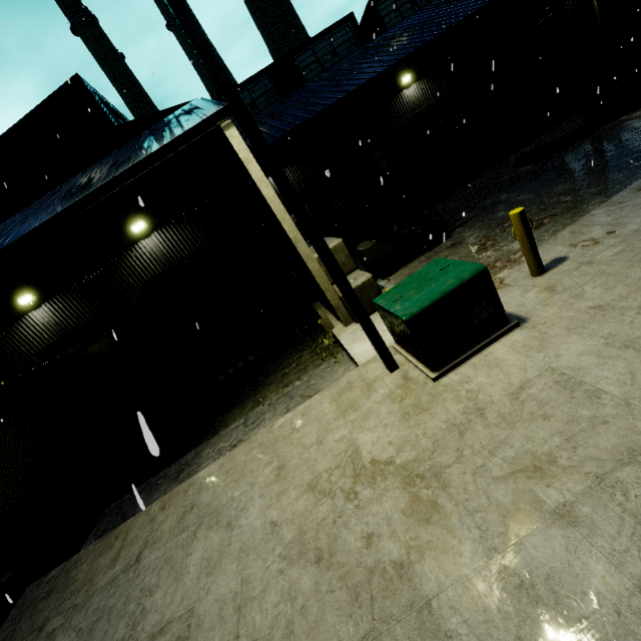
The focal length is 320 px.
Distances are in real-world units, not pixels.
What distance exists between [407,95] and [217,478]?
21.5m

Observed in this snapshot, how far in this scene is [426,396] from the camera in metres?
4.49

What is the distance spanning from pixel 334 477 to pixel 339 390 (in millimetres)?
1826

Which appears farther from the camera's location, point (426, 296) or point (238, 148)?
point (238, 148)

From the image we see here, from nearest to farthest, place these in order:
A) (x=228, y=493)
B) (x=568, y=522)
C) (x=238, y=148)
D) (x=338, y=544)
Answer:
(x=568, y=522) → (x=338, y=544) → (x=228, y=493) → (x=238, y=148)

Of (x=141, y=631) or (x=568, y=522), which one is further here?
(x=141, y=631)

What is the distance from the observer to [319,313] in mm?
10727

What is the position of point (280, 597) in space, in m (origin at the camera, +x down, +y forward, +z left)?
(2.80, 3.24, 0.40)

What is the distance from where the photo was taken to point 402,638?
8.08 feet

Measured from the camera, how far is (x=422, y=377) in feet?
16.0

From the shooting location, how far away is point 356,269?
9062 millimetres

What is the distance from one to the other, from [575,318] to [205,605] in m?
5.68

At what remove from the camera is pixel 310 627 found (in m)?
2.87

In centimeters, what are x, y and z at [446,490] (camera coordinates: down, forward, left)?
(171, 323, -127)

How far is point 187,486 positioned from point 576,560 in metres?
5.73

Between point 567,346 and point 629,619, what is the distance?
8.86ft

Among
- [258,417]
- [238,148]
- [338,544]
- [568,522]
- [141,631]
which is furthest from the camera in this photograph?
[258,417]

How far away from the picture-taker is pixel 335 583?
307 cm

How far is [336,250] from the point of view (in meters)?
8.74

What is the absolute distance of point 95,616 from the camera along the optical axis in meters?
4.41

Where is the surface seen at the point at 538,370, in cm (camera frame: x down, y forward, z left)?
(59, 384, -261)

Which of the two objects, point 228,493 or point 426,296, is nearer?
point 426,296

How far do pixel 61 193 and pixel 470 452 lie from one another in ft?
38.6
